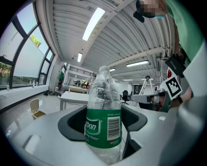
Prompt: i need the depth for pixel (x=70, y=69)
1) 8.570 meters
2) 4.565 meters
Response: 2

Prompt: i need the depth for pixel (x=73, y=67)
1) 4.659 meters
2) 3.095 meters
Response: 1

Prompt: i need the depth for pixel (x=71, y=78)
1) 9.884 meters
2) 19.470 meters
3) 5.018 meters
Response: 3

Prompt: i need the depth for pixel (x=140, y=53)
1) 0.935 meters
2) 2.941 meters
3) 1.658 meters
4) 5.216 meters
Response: 3

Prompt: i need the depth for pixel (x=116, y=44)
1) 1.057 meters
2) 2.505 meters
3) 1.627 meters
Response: 3

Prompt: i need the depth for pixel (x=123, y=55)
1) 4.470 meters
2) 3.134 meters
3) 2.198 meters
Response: 3

